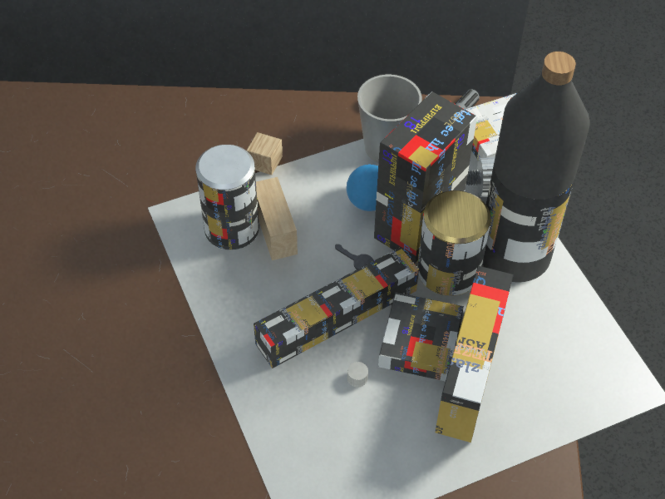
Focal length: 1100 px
How far from the camera would you say the spot at (x=350, y=371) is, in m?
Answer: 1.19 m.
What's the camera depth reading for the cap at pixel (x=357, y=374), in m?
Answer: 1.19 m.
Work out how far the can at pixel (x=228, y=196) is from the cup at pixel (x=385, y=105). [m]
Answer: 0.27 m.
How far apart, point to point, are the cap at pixel (x=357, y=374) and the cube at pixel (x=265, y=152), in m?
Answer: 0.32 m.
What is the distance between the camera and the can at pixel (x=228, y=196), in m?
Answer: 1.22 m.
Give me the range from the camera to the spot at (x=239, y=199). [m]
Answer: 1.23 m.
